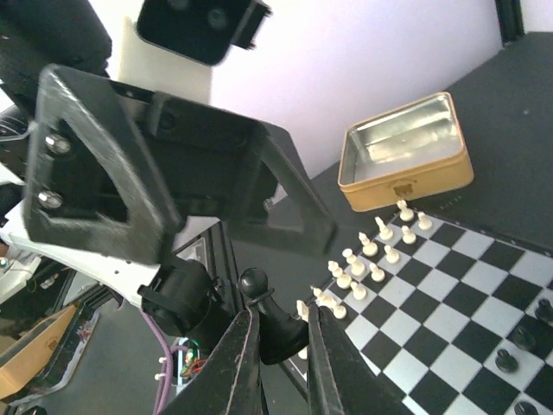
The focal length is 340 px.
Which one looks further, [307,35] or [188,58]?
[307,35]

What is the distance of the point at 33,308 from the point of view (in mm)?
1203

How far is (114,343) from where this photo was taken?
0.660 meters

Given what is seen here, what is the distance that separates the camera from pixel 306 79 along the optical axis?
2.213 ft

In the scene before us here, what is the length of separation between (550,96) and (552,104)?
23mm

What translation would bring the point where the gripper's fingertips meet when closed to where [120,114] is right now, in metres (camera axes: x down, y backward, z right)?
(-0.064, -0.016, -0.053)

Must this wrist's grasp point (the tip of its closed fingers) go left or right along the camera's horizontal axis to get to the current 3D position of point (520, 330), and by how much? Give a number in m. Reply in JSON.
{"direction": "right", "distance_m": 0.209}

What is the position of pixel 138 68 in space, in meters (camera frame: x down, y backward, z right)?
(-0.062, -0.149, -0.060)

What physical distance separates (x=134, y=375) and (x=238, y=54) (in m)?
0.592

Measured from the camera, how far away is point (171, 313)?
1.357ft

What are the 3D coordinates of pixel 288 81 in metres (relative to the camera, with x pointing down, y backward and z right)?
(-0.251, -0.668, 0.030)

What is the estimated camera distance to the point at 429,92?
0.749 metres

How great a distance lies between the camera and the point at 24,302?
1.188 metres

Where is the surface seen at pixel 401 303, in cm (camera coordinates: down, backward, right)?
(10.5, -37.5, 14.3)

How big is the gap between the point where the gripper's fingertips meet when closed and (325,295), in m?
0.346

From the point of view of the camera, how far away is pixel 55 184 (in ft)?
0.404

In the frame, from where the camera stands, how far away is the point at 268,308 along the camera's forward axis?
91 millimetres

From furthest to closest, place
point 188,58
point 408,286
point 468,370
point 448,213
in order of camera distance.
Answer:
point 448,213 → point 408,286 → point 468,370 → point 188,58

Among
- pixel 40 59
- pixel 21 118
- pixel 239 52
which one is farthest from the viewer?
pixel 239 52

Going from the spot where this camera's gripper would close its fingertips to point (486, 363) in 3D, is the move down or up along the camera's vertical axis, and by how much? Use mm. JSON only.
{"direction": "down", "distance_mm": 101}

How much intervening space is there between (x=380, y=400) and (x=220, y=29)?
151mm

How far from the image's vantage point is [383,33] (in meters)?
0.667

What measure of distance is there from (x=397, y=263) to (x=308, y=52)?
0.446 metres

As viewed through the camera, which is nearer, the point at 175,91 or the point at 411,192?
the point at 175,91

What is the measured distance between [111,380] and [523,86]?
850 mm

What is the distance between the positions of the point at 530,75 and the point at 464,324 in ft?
1.556

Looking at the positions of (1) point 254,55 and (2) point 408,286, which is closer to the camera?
(2) point 408,286
